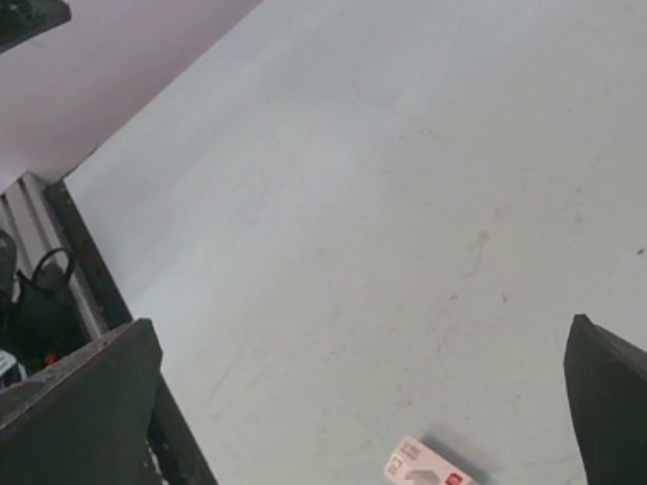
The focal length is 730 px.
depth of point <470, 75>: 64.0cm
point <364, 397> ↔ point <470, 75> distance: 30.4cm
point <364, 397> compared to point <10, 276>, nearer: Point <364, 397>
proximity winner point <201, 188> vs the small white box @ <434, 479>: The small white box @ <434, 479>
